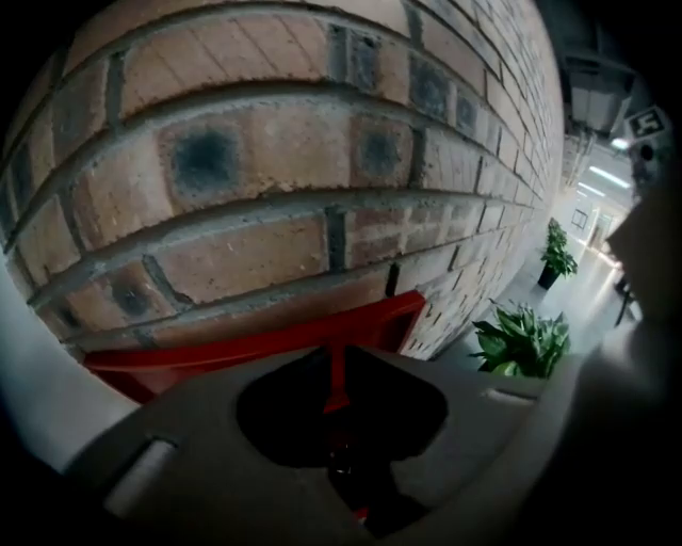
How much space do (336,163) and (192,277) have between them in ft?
0.369

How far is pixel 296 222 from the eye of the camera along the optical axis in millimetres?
94

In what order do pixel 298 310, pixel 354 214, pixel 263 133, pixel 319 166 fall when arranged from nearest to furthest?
pixel 263 133 → pixel 319 166 → pixel 354 214 → pixel 298 310

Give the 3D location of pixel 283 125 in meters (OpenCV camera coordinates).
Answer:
(-0.029, -0.072, 0.062)

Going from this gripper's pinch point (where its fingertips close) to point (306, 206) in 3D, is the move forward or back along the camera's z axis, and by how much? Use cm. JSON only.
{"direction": "back", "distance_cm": 1.9}

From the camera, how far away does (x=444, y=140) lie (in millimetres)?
102

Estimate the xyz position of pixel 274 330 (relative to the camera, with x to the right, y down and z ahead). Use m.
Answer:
(-0.060, 0.055, 0.133)

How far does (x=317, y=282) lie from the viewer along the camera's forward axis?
0.412 feet

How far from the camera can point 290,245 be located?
0.328ft

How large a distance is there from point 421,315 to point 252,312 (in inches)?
10.64

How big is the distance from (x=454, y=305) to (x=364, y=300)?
12.83 inches

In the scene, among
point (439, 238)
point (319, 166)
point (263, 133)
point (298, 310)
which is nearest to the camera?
point (263, 133)

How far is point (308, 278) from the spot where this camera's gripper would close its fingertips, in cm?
5.7

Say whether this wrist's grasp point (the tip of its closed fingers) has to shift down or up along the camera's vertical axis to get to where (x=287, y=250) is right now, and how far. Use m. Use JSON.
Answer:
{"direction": "up", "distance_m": 0.065}

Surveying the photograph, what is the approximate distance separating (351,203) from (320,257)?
4.3cm

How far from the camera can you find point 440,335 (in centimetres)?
46.3

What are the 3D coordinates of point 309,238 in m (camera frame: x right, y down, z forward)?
(-0.021, -0.020, 0.103)

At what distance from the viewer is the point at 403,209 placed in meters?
0.123

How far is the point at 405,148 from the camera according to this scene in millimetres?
95

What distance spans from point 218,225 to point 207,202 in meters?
0.014

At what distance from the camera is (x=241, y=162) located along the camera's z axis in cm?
6.4

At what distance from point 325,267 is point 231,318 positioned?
0.276ft

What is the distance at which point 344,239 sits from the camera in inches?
4.54

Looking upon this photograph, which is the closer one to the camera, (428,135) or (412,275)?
(428,135)

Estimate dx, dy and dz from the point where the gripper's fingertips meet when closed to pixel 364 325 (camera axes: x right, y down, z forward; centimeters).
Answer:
(1.1, -0.7, 1.4)

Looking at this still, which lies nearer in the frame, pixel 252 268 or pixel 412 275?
pixel 252 268

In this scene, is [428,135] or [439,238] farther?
[439,238]
